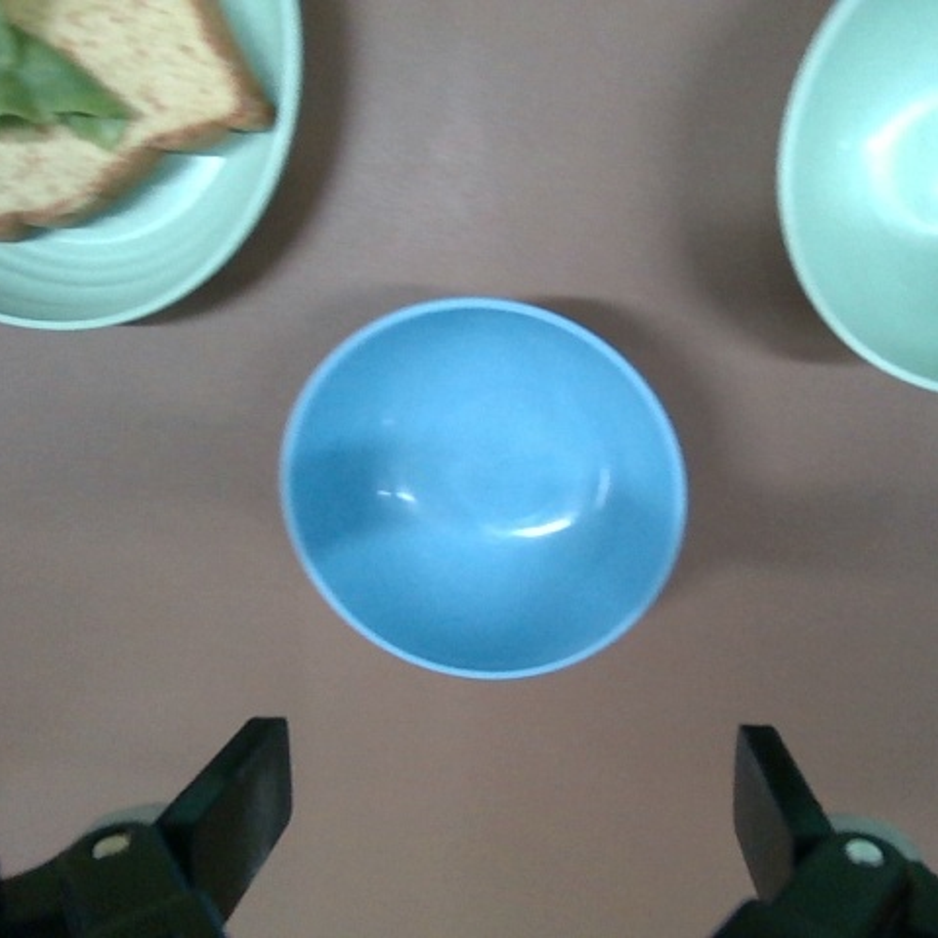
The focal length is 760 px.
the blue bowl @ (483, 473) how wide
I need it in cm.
13 centimeters.
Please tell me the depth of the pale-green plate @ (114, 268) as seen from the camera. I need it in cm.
28 centimeters.
